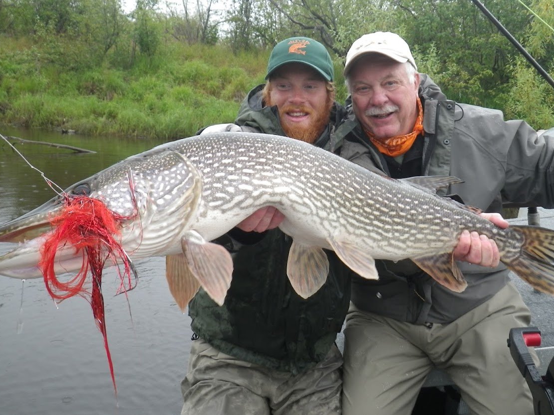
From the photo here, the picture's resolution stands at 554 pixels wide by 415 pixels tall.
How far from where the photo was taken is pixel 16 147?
442 inches

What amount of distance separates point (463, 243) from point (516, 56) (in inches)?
505

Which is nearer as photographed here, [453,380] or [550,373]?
[550,373]

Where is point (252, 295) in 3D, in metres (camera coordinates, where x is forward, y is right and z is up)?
(2.37, -0.11, -0.40)

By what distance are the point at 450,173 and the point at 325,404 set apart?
1.23 m

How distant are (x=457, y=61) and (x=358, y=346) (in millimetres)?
14331

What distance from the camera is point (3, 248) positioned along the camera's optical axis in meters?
4.88

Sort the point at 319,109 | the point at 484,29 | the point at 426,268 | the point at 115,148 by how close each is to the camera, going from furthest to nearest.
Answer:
the point at 484,29
the point at 115,148
the point at 319,109
the point at 426,268

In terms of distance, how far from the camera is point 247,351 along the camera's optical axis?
238 cm

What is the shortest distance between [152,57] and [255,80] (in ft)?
15.4

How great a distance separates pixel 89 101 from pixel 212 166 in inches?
681

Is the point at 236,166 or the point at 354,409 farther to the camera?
the point at 354,409

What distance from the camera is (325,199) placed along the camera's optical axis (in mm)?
2092

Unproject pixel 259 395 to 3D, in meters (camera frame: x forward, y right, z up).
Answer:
(2.38, -0.08, -0.85)

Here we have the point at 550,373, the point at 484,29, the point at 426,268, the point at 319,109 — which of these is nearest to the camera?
the point at 550,373

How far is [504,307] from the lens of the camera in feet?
8.22

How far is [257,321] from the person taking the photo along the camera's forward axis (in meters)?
2.37

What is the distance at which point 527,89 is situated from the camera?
10.2m

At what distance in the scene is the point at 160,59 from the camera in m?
22.1

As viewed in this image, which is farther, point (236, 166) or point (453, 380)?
point (453, 380)

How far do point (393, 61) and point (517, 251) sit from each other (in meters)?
1.11

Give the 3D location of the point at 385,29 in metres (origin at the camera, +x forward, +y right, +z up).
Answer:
(13.64, 2.80, 4.60)

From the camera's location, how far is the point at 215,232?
197 cm
